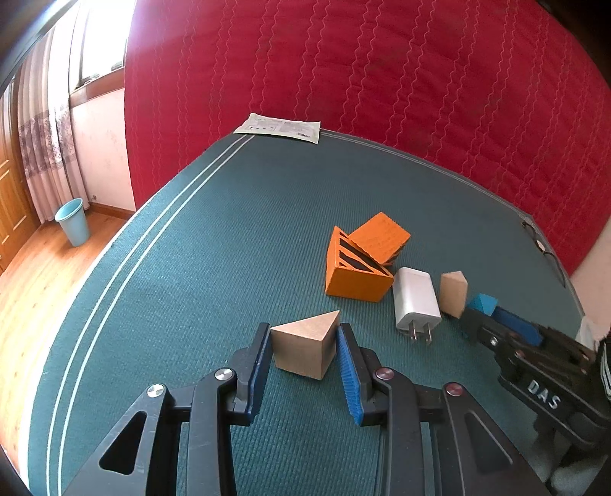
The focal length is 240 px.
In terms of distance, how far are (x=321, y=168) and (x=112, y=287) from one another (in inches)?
10.89

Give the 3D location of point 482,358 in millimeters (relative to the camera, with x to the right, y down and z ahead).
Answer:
(147, 75, 147)

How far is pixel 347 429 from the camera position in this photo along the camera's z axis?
0.108 metres

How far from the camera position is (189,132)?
0.466 meters

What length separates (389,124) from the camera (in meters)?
0.405

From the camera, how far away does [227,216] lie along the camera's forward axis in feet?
0.674

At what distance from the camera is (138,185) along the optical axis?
59.4 centimetres

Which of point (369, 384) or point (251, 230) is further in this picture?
point (251, 230)

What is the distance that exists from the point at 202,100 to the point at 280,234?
0.478 metres

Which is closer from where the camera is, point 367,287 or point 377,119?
point 367,287

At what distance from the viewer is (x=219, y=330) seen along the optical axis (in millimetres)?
136

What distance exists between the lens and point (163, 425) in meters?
0.051

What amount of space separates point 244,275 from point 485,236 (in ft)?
1.096

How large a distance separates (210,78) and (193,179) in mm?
365

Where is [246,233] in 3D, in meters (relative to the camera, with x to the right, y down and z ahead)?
(-0.052, -0.030, 0.194)

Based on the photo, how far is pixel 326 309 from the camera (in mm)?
159

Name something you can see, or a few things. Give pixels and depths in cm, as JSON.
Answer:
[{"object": "orange blocks", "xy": [359, 267], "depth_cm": 14.7}, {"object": "green mat", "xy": [228, 237], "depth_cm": 18.8}, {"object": "charger", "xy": [416, 300], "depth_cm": 14.7}, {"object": "tan wedge", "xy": [305, 349], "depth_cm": 11.1}, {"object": "bench", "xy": [199, 237], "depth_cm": 18.4}]
